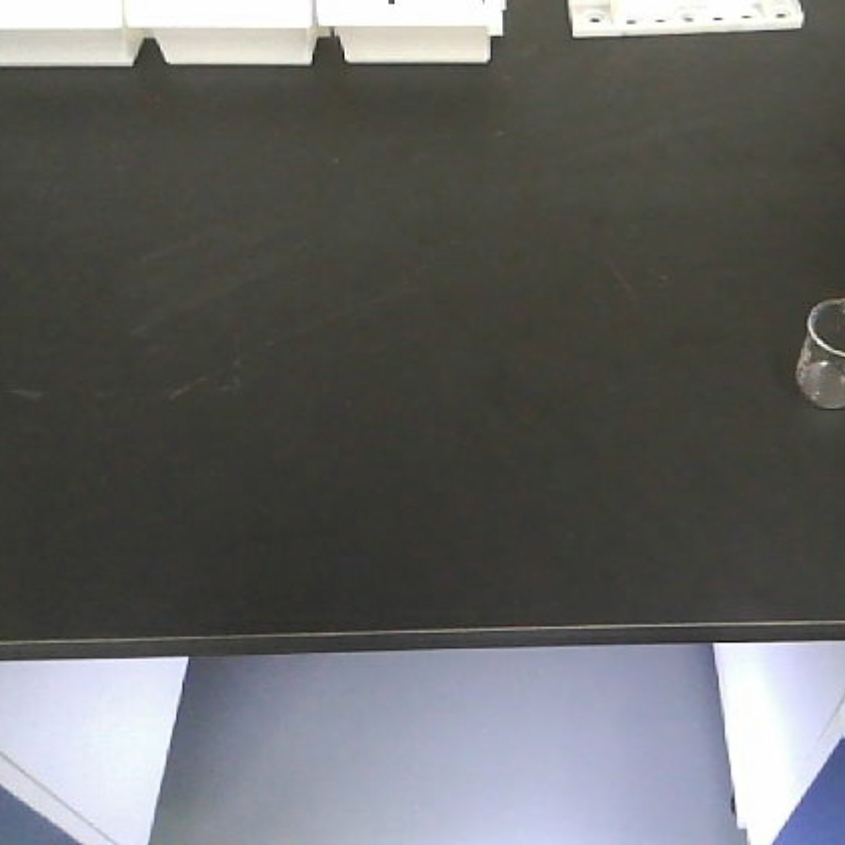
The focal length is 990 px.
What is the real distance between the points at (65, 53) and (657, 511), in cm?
68.0
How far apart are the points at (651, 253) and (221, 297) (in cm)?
31.6
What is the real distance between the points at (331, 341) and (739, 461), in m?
0.287
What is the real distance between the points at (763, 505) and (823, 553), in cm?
4.4
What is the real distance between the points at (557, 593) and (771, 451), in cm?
16.5
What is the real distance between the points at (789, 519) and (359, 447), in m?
0.270
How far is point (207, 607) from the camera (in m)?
0.558
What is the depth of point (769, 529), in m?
0.591
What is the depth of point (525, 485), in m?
0.606
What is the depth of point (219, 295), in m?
0.711
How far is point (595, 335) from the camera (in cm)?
69.3
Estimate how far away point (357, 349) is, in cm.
67.7
